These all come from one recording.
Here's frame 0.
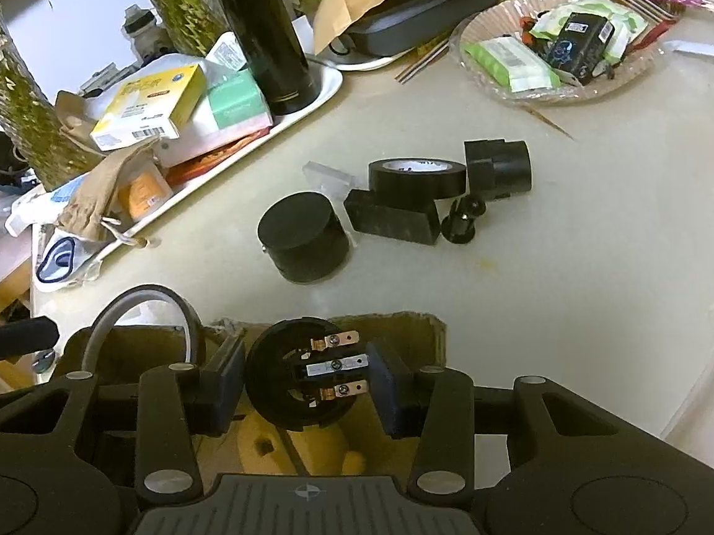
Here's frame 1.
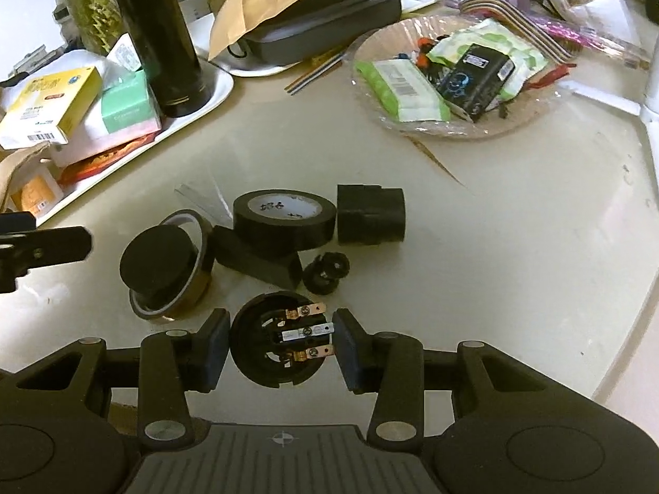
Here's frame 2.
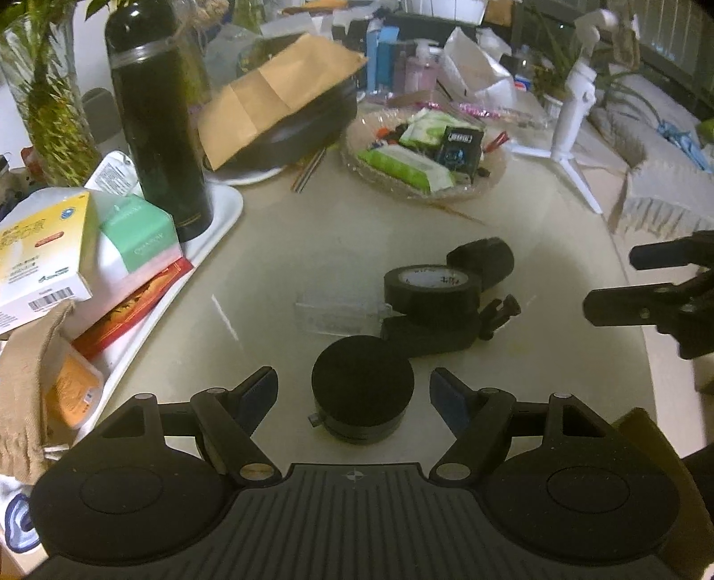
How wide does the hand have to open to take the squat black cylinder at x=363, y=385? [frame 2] 5.5 centimeters
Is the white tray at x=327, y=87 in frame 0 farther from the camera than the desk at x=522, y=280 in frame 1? yes
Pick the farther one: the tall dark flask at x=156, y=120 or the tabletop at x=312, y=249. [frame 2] the tabletop
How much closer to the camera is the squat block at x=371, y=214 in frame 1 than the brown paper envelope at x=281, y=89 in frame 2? 5.8 centimeters
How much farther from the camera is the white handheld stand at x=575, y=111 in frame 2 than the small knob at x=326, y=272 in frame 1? 10.2 centimeters
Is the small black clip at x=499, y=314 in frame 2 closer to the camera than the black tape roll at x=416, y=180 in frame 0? yes
